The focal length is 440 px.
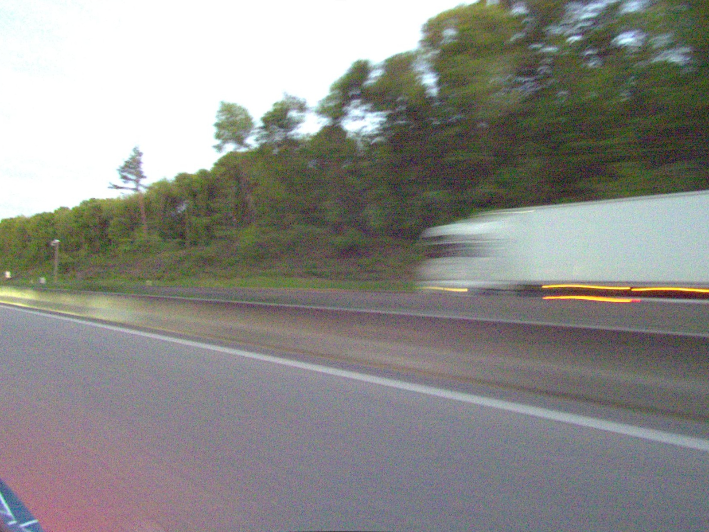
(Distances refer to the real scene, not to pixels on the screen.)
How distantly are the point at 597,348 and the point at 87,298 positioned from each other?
1556 centimetres

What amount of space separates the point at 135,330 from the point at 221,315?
10.8 feet

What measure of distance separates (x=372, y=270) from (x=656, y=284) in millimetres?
25795

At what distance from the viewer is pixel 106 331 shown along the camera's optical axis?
1140 centimetres

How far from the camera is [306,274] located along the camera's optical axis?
138 ft

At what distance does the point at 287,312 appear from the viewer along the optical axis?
8.37m

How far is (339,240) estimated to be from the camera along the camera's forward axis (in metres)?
44.1

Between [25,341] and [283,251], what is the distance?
1653 inches

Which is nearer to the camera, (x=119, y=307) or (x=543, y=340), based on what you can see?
(x=543, y=340)

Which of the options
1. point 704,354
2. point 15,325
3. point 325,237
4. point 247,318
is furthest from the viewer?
point 325,237

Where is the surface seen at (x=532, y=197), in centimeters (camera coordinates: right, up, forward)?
(1300, 484, 3261)

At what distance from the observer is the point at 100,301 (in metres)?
14.3

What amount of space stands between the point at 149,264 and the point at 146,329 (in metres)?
66.9

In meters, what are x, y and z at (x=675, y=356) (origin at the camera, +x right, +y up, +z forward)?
(3.26, -0.89, 4.59)

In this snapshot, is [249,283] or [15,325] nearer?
[15,325]

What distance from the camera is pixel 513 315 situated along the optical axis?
25.2ft

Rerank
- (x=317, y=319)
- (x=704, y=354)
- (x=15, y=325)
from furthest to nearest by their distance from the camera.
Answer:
(x=15, y=325)
(x=317, y=319)
(x=704, y=354)

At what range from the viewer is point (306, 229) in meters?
49.7

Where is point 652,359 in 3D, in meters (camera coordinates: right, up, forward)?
(3.10, -0.95, 4.69)

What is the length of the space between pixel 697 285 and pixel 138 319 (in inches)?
646

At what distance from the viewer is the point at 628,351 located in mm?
4839

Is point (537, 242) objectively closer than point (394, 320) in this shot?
No

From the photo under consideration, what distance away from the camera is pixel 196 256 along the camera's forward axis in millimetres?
60197
